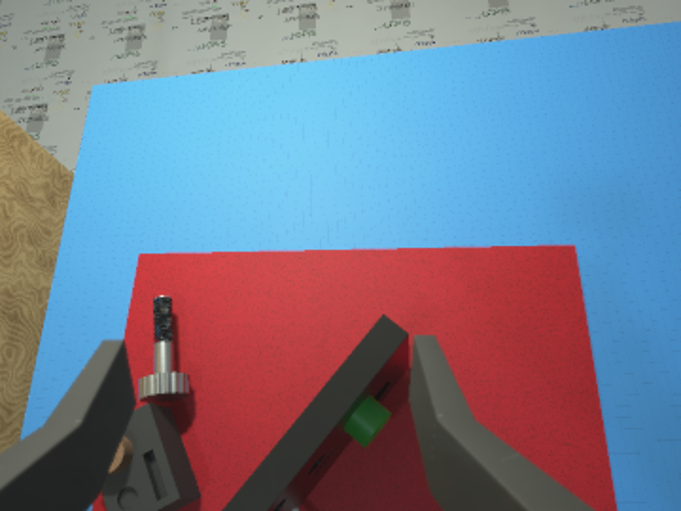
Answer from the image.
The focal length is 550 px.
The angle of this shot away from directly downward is 22 deg.
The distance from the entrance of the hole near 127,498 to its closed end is 0.5 cm.
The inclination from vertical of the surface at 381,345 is 89 deg.
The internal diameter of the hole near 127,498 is 1.8 cm.
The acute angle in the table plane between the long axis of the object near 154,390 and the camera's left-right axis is 81 deg.
